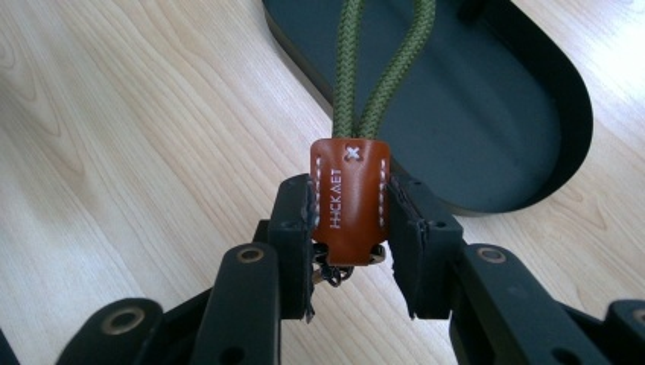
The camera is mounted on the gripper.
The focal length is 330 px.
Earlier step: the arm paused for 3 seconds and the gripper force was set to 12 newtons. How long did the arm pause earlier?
3 seconds
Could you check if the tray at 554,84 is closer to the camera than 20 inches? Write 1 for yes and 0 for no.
1
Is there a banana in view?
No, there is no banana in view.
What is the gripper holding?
The gripper is holding a brown leather tag attached to a green cord.
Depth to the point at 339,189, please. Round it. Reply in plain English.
Estimated at 4 inches.
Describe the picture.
A black two-fingered gripper holds a brown leather tag on a green braided cord above a light wood-grain surface, with a dark, round-cornered tray behind it.
